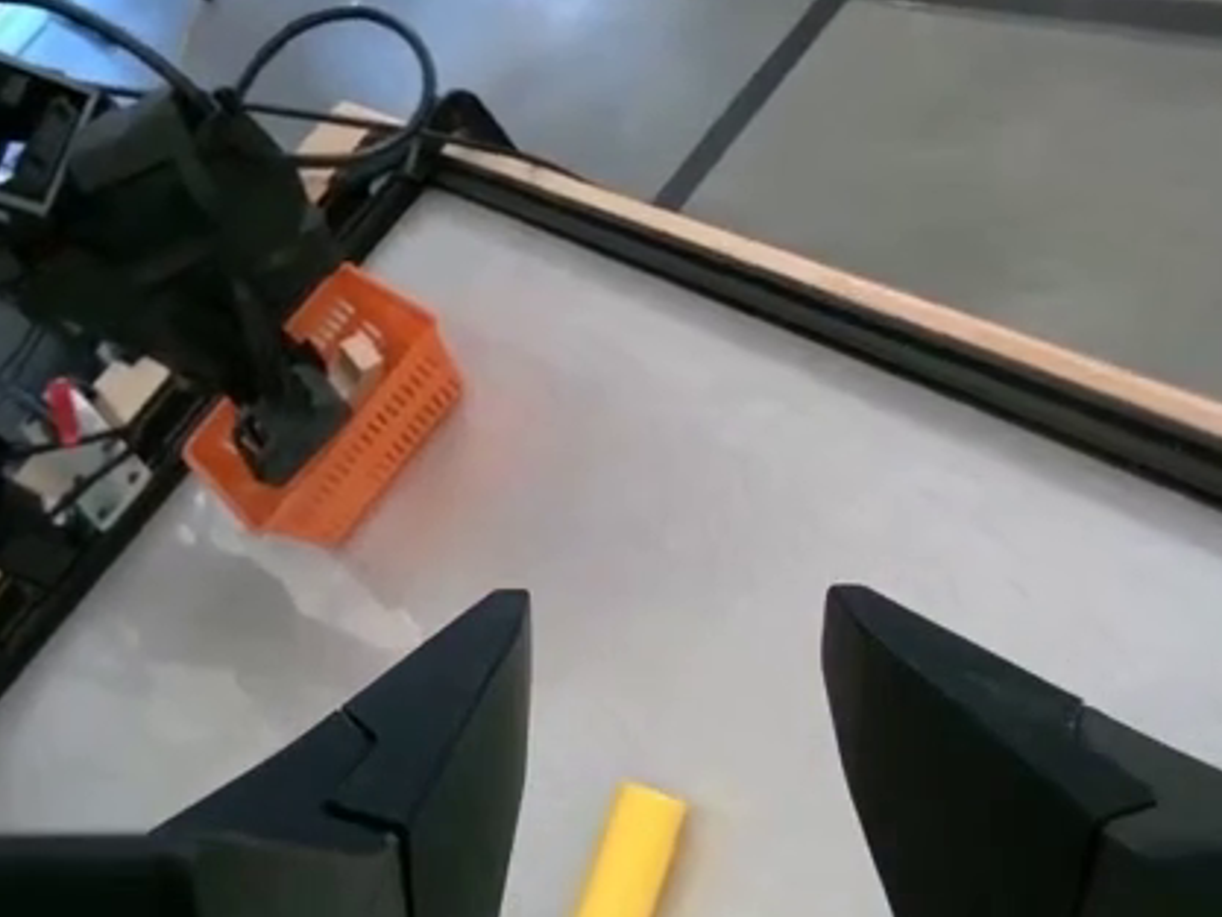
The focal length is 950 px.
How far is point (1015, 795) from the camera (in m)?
0.067
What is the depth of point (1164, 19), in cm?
155.3
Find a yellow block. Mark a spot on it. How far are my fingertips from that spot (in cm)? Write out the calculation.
Where the fingertips would meet: at (702, 634), depth ≈ 10.9 cm
Yellow block: at (628, 865), depth ≈ 37.7 cm
Forward = object depth - fingertip depth = 37.7 - 10.9 = 26.8 cm
Right of the fingertips ≈ -0.3 cm
Down from the fingertips ≈ 13.8 cm
Total distance = √(forward² + right² + down²) = √(26.8² + (-0.3)² + 13.8²) = 30.1 cm
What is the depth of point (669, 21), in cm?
216.9
